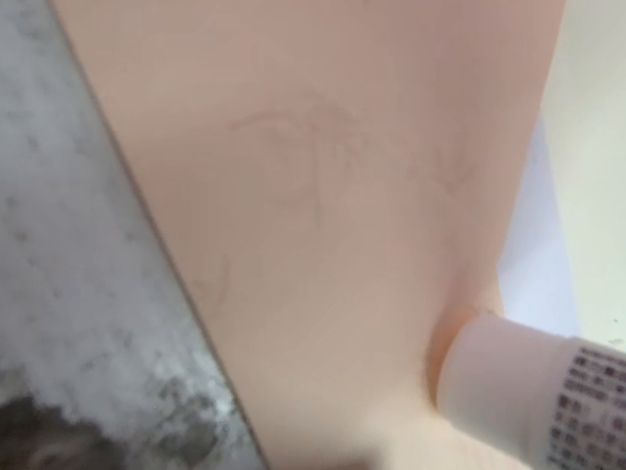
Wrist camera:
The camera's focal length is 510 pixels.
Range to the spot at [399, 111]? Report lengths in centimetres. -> 9.1
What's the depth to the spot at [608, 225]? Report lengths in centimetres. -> 14.0
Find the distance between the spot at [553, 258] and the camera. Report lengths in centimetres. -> 12.4
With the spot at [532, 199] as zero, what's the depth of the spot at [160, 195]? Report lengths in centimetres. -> -4.5
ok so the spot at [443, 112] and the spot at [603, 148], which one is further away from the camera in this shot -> spot at [603, 148]
